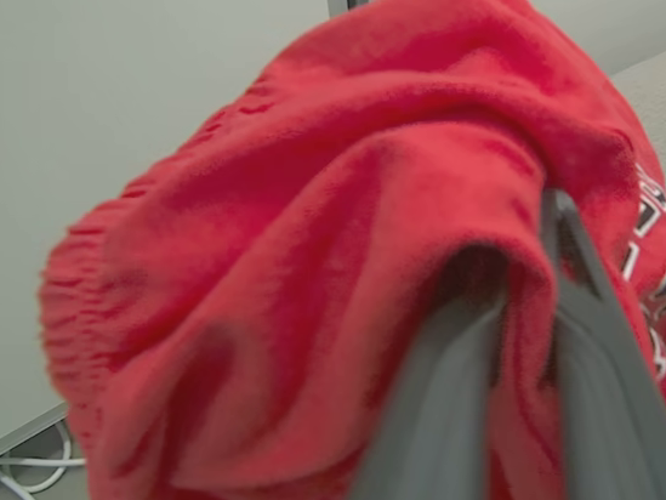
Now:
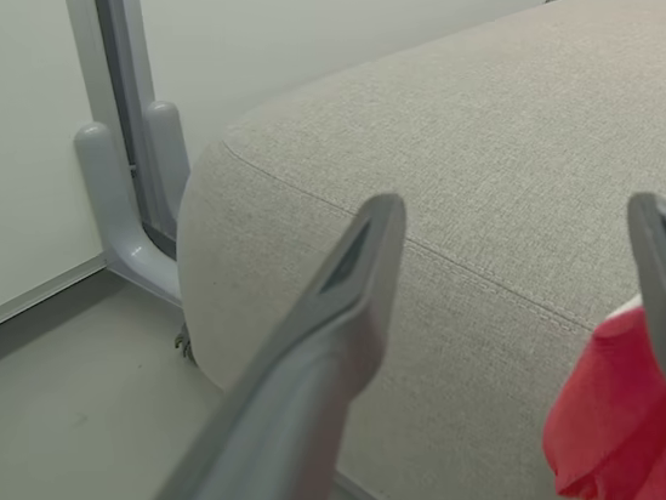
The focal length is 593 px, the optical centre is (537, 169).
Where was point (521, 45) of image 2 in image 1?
out of view
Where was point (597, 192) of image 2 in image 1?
out of view
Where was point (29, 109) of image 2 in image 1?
hidden
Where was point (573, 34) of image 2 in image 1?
out of view
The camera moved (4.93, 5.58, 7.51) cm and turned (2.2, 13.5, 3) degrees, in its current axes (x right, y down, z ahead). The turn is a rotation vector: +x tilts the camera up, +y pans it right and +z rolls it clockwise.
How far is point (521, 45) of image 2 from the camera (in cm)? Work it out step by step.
Same point in image 1: out of view, so can't triangulate
Depth by eye ≈ 64.6 cm
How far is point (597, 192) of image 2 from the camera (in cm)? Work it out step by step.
Same point in image 1: out of view, so can't triangulate
Depth by eye ≈ 39.8 cm
